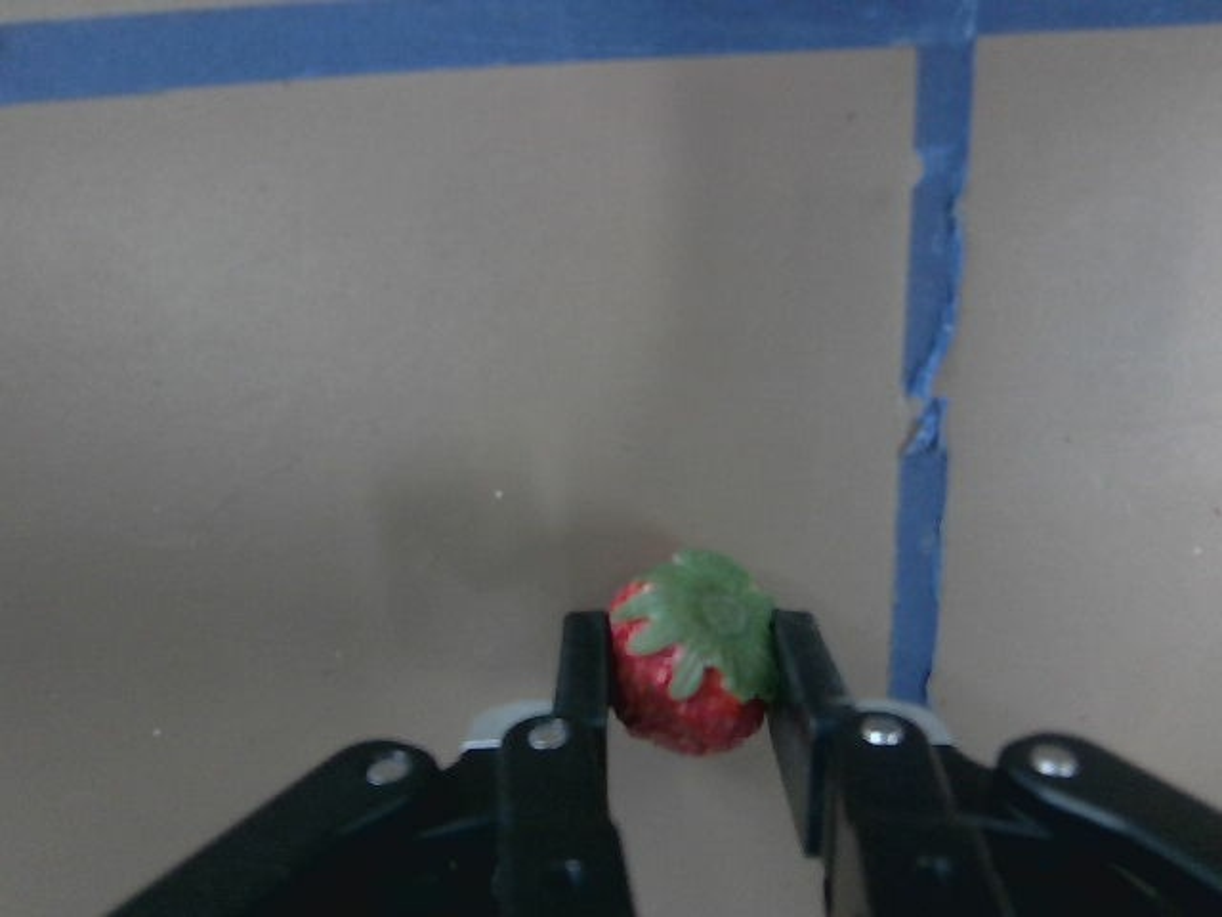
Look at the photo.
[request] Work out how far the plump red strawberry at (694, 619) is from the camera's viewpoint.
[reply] About 0.141 metres
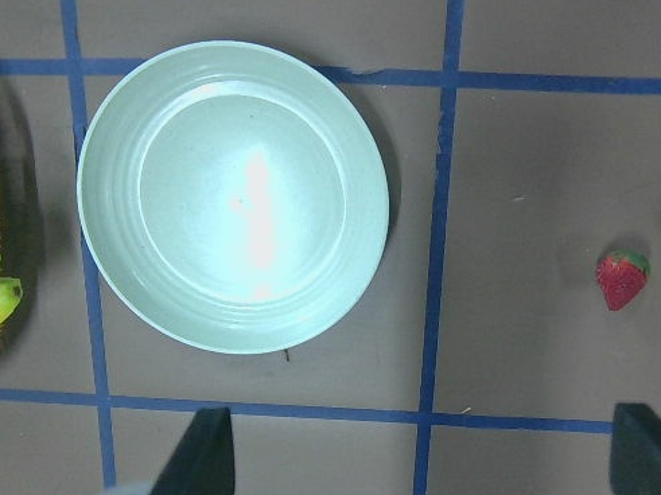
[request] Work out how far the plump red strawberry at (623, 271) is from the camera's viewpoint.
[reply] About 0.396 metres
